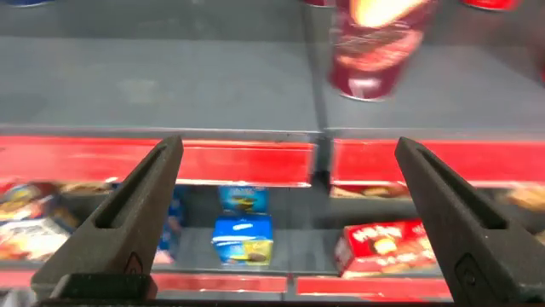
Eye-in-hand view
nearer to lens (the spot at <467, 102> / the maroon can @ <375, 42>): The maroon can @ <375, 42>.
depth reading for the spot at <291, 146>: 222 millimeters.
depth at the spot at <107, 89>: 260 millimeters.
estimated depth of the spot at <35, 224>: 467 millimeters.
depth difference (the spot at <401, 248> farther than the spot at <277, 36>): 152 millimeters.
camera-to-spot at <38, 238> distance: 502 millimeters.
